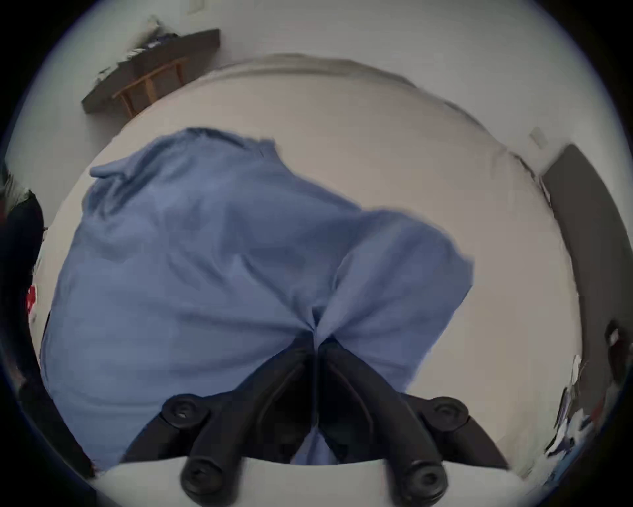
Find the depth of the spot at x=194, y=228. The camera is 7.0 in from the spot at x=194, y=228.
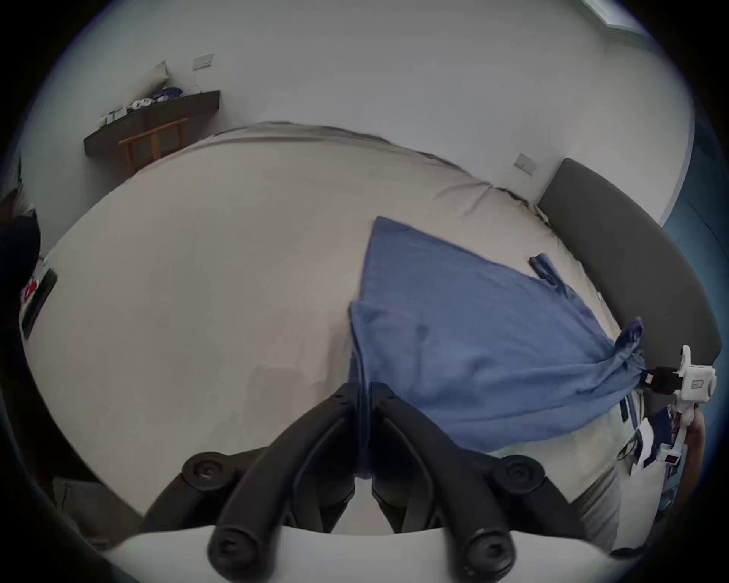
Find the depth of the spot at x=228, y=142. The camera is 22.6 in from the spot at x=228, y=142.
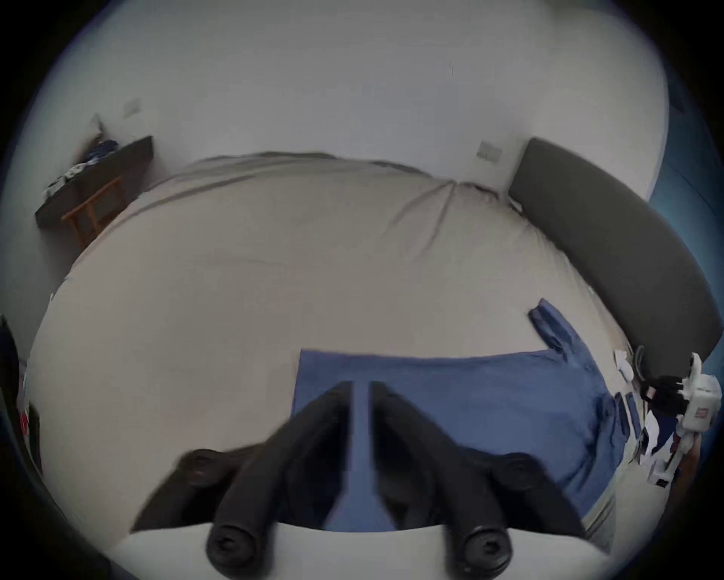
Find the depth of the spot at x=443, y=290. The camera is 15.1 in from the spot at x=443, y=290.
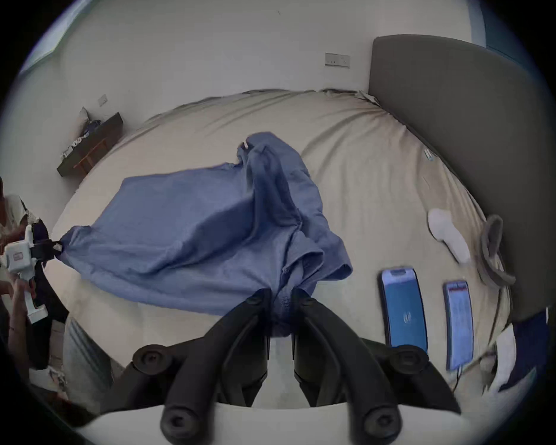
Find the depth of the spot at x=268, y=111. The camera is 25.7 in from the spot at x=268, y=111.
